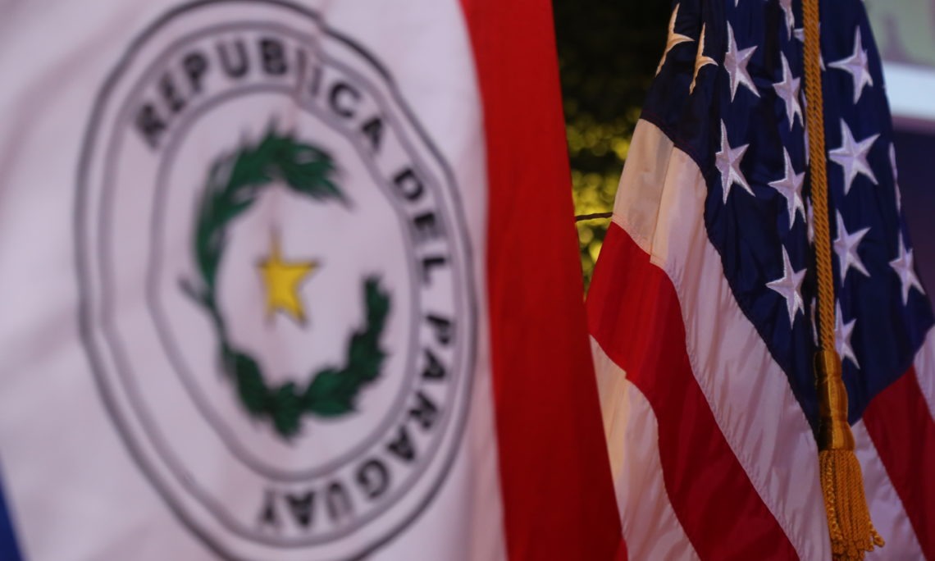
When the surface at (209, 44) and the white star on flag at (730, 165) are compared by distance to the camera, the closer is the surface at (209, 44).
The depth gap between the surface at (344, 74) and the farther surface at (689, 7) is 34.7 cm.
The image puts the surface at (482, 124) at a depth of 64.0 cm.
